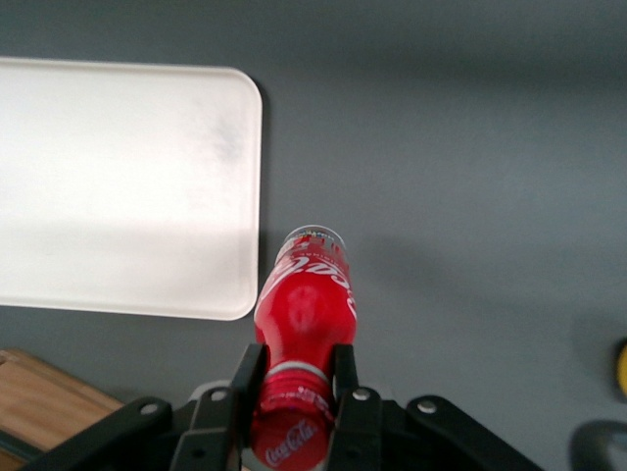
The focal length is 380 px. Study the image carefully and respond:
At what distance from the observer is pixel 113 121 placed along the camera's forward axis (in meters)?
0.40

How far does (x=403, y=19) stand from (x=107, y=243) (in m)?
0.40

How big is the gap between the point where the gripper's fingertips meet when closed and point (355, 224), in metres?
0.27

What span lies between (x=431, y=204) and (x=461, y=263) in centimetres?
7.5

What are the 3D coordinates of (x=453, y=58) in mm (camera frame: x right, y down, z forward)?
(137, -180, 379)

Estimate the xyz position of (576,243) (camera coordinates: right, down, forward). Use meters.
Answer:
(0.283, 0.009, 0.409)

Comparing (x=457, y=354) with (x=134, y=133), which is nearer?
(x=134, y=133)

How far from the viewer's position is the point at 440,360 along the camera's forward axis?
43.8 centimetres

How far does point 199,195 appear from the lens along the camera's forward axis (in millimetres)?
411

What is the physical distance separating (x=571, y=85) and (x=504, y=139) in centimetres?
8.4

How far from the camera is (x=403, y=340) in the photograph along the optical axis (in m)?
0.43

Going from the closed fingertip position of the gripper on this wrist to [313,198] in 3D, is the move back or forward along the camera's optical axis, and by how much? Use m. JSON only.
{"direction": "forward", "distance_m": 0.254}

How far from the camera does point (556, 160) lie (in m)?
0.39

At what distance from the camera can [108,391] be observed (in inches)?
18.00

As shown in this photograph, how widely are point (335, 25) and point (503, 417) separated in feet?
1.58

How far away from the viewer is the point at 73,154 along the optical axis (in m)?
0.41

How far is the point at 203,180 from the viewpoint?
0.41 meters

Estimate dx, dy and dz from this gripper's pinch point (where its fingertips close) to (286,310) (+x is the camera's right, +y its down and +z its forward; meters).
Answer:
(-0.004, -0.021, 0.007)

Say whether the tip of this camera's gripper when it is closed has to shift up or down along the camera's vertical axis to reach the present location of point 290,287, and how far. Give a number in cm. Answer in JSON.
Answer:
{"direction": "up", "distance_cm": 2.9}

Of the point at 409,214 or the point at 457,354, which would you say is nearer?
the point at 409,214

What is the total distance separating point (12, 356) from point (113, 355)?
116mm

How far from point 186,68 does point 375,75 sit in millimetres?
193

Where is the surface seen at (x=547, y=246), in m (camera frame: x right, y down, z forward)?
(0.251, 0.012, 0.411)

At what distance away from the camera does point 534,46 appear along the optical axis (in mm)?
375
